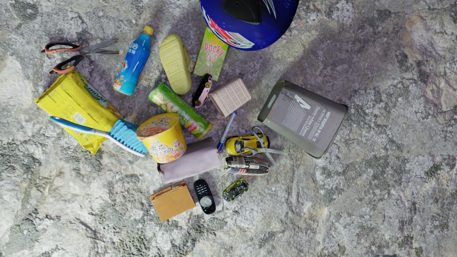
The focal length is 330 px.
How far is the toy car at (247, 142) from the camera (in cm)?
113.4
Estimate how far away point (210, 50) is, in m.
1.055
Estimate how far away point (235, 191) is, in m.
1.144
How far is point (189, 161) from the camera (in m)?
1.008
